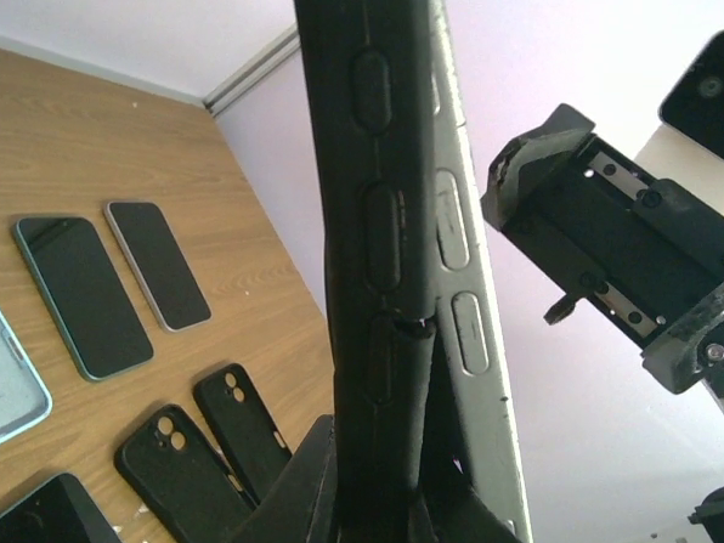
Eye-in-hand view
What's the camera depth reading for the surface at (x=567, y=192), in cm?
22.8
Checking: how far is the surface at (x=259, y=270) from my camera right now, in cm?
67.0
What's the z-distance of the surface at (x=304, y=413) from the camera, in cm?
59.4
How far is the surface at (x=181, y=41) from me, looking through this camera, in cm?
64.4
